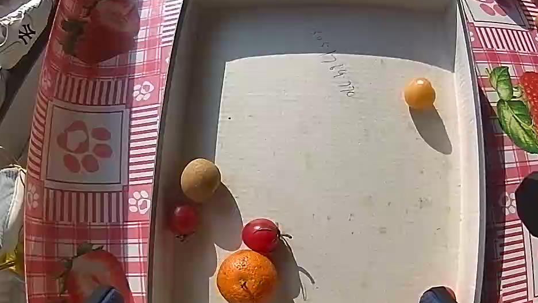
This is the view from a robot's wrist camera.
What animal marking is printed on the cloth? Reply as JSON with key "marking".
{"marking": "paw prints"}
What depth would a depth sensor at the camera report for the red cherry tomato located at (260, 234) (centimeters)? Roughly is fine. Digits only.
22
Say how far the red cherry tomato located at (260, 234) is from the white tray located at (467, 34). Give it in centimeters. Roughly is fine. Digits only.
20
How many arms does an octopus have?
An octopus has eight arms.
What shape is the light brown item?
Round, like a ball
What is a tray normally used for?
Holding or carrying things
